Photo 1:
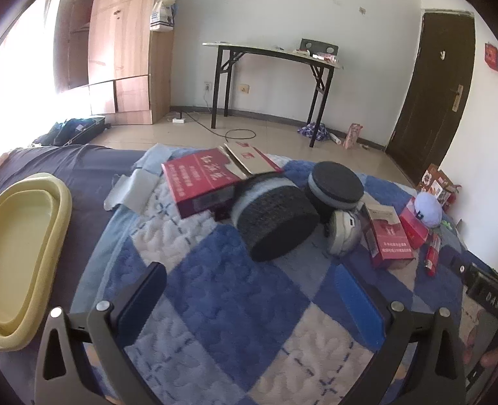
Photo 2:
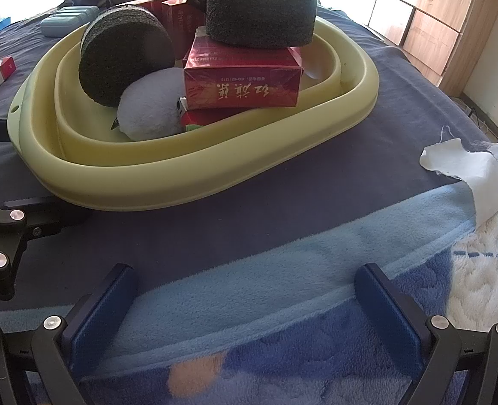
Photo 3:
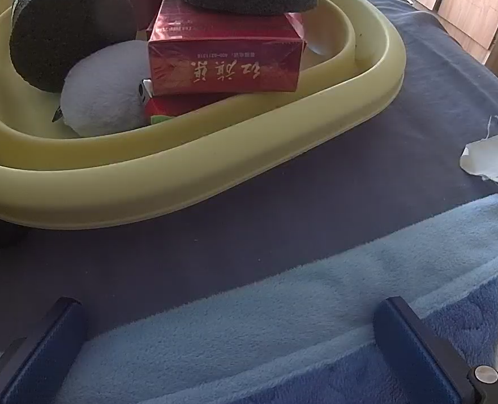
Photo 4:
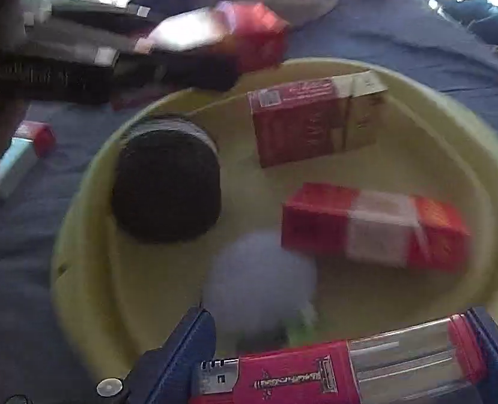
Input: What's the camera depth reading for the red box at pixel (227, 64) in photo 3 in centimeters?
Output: approx. 12.6 centimetres
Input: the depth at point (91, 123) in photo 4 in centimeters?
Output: approx. 40.4 centimetres
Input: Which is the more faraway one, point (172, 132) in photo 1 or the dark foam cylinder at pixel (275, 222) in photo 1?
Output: point (172, 132) in photo 1
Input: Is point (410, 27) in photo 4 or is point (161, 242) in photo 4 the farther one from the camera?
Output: point (410, 27) in photo 4
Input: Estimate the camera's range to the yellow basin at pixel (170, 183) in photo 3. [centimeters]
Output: approx. 10.4 centimetres
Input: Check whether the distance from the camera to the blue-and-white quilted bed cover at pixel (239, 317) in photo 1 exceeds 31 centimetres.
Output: no
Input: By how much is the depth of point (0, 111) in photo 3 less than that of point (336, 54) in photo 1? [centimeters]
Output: 107.8 centimetres
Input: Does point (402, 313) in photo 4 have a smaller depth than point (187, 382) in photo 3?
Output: no
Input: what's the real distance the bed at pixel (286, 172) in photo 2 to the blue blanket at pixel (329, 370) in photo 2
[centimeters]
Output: approx. 10.2 centimetres
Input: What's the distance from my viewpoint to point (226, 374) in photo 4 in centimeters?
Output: approx. 9.0 centimetres
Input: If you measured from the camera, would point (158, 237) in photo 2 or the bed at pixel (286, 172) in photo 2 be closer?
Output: point (158, 237) in photo 2
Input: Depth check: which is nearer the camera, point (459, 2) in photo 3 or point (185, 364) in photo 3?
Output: point (185, 364) in photo 3
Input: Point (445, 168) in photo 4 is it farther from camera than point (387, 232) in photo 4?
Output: yes
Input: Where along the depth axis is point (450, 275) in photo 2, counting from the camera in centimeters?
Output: approx. 10.6 centimetres
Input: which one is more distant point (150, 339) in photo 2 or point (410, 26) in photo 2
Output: point (410, 26) in photo 2
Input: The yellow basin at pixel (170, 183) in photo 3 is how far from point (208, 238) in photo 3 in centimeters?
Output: approx. 3.2 centimetres
